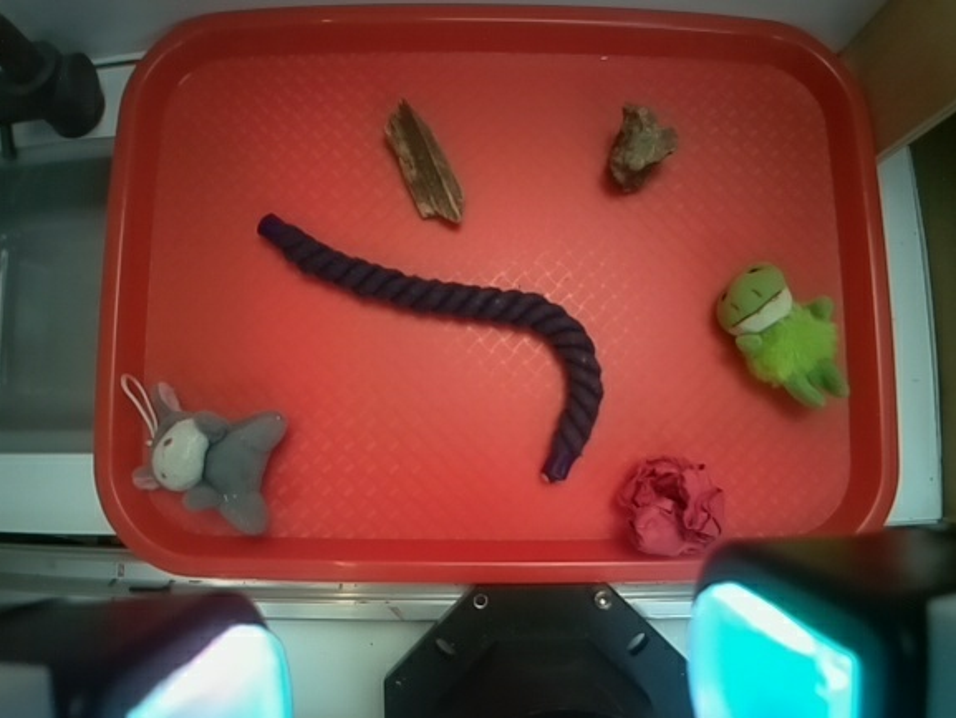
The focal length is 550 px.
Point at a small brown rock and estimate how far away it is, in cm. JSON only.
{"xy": [643, 146], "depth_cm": 26.5}
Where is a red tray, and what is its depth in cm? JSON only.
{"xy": [486, 562], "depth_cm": 26.0}
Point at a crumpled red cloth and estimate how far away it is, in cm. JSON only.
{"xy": [671, 506], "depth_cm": 26.3}
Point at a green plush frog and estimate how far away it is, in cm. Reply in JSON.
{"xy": [782, 335], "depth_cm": 26.7}
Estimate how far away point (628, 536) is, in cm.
27.2
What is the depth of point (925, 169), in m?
0.29
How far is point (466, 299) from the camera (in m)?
0.27
